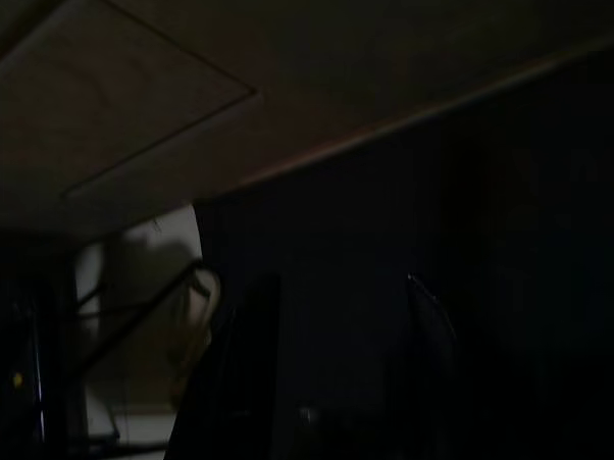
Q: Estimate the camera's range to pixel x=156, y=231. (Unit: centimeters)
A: I'd say 113.0 centimeters.
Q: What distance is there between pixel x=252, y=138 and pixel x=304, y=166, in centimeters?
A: About 19.7 centimeters.
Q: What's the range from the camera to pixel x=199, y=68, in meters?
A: 0.492 meters.
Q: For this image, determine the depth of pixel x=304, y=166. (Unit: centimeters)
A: I'd estimate 88.5 centimeters.
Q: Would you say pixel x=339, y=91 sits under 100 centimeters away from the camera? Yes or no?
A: yes
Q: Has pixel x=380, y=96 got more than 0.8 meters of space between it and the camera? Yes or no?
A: no
